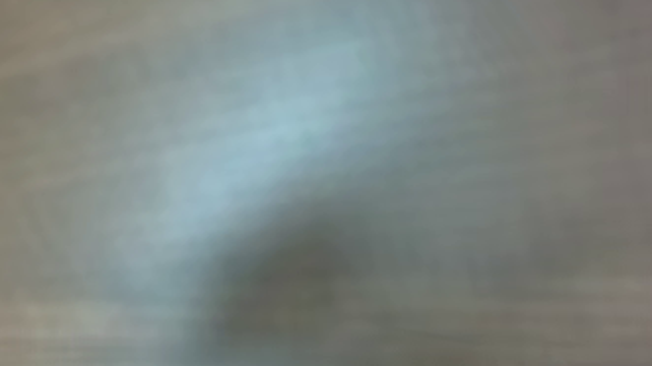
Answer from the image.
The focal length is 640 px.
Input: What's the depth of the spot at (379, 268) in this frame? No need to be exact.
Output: Looks like 0.27 m.
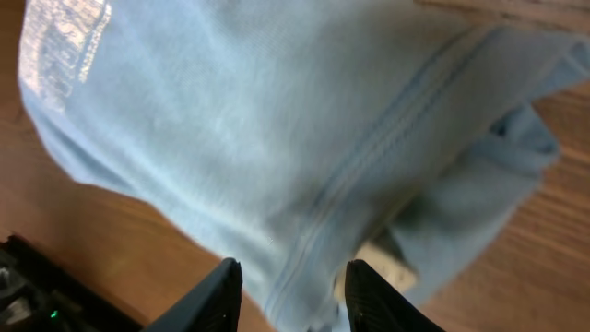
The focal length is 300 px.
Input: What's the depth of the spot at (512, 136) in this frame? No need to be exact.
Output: Looks like 0.11 m.
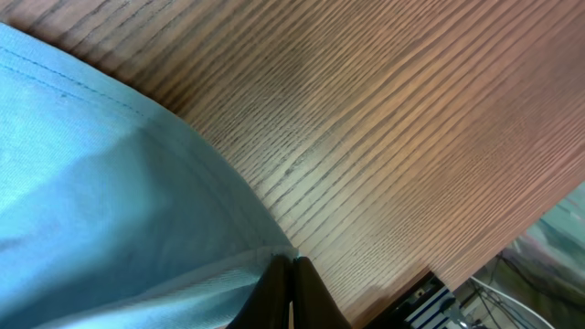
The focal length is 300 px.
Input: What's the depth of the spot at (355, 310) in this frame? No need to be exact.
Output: Looks like 0.28 m.
